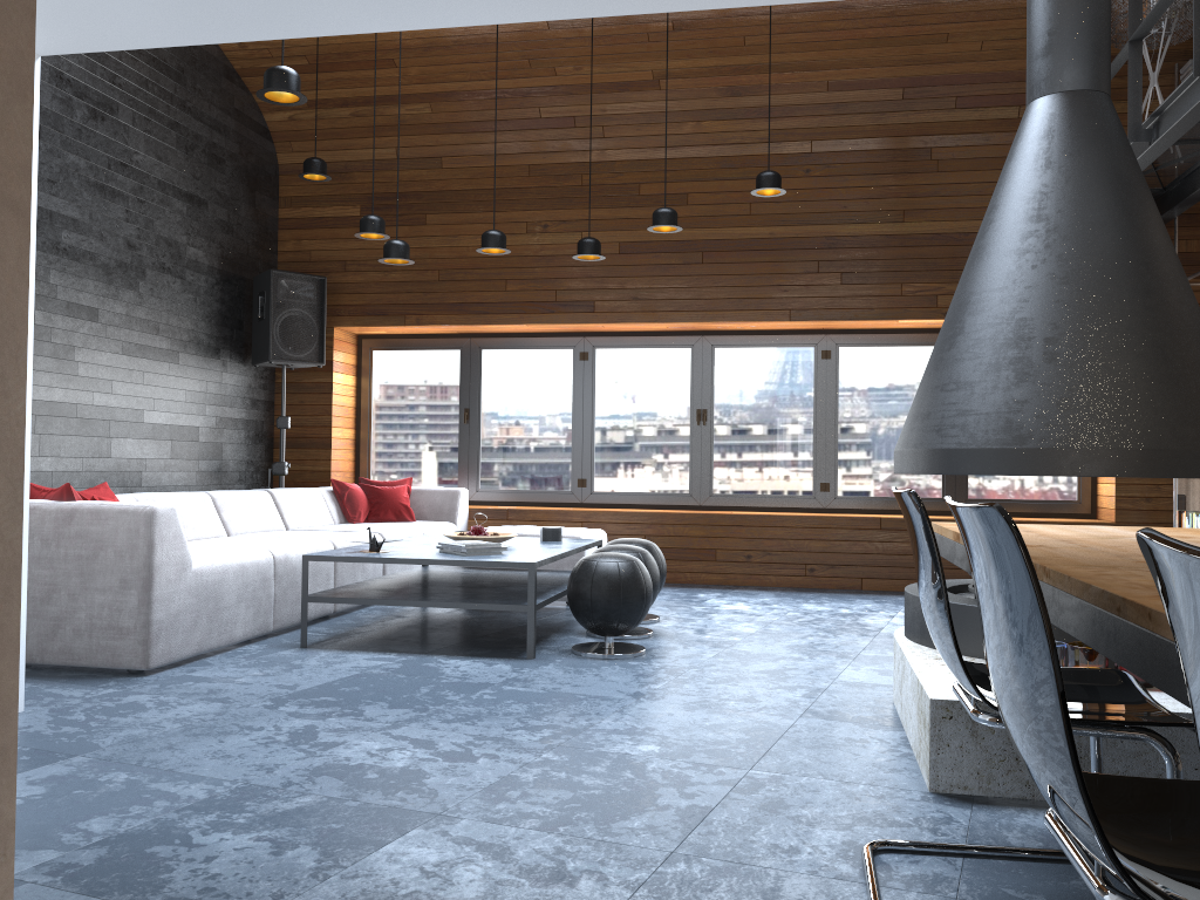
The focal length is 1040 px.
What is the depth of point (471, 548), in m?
5.09
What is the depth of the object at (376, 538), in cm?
506.4
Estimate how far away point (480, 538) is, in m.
5.56
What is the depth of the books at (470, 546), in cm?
505.5
